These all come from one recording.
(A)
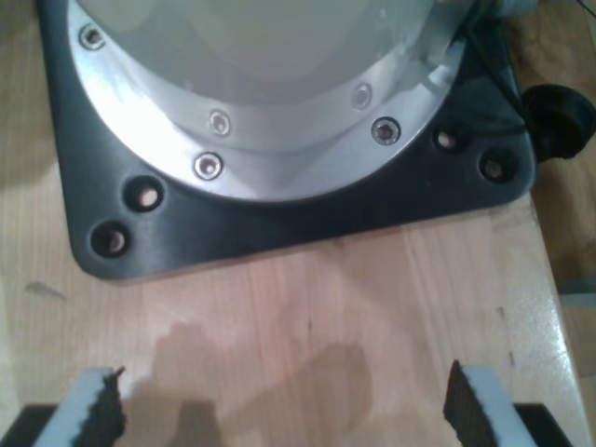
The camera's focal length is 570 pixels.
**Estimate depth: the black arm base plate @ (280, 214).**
0.178 m or so.

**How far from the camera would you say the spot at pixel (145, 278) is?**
Roughly 0.180 m.

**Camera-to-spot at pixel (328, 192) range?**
Depth: 0.168 m.

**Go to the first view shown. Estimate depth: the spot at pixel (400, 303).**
I'd say 0.179 m.

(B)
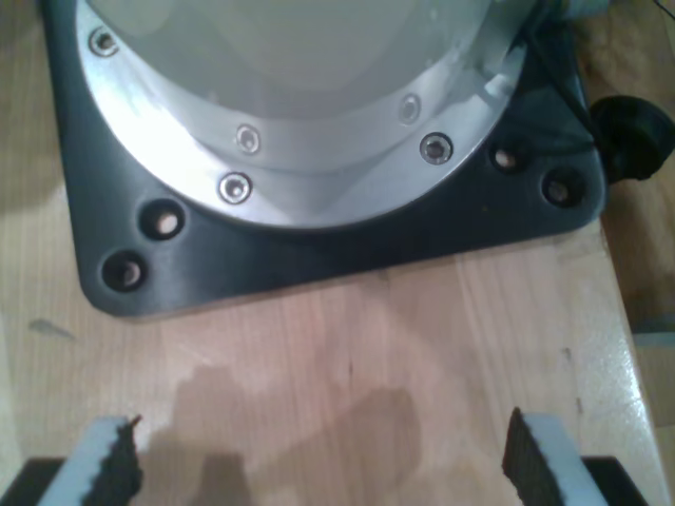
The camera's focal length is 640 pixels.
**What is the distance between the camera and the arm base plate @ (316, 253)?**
The arm base plate @ (316, 253) sits about 0.178 m away.

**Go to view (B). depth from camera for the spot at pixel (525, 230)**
Its depth is about 0.178 m.

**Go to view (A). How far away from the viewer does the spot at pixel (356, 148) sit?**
Close to 0.169 m.

